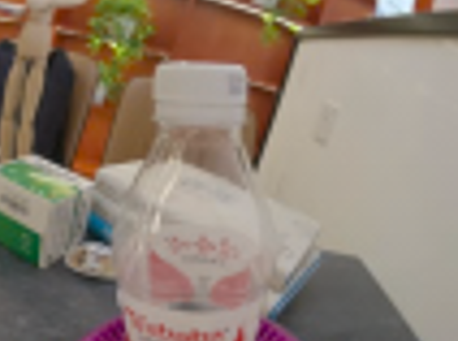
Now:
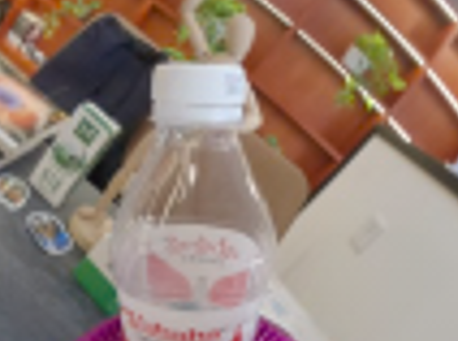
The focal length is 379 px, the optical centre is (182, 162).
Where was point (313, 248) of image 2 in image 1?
[286, 168]
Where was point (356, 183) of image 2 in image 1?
[300, 89]
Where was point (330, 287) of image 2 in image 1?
[313, 190]
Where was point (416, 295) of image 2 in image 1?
[394, 142]
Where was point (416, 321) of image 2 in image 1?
[406, 165]
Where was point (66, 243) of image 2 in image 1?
out of view
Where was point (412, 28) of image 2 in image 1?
out of view
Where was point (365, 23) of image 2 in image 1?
out of view
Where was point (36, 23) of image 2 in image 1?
out of view
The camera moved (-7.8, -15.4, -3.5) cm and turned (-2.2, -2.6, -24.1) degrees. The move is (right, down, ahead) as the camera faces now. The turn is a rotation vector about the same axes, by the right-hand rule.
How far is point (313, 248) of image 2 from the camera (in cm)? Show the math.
Match in image 1: (286, 168)
Lens distortion: too large to triangulate
Estimated depth ~ 108.1 cm
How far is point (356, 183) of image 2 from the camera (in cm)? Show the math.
Match in image 1: (300, 89)
Lens distortion: too large to triangulate
Estimated depth ~ 112.3 cm
